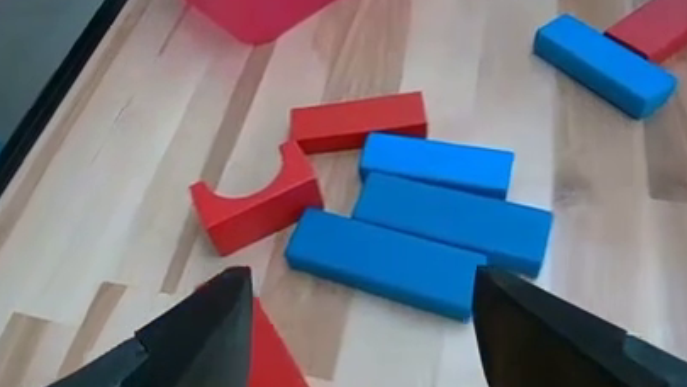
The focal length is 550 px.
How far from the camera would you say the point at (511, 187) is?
Its depth is about 28.5 cm.

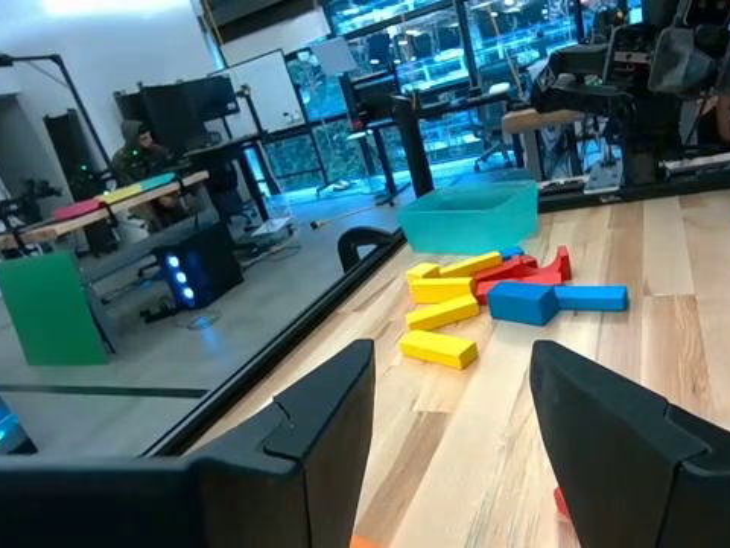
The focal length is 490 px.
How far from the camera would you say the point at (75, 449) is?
Its depth is about 221.5 cm.

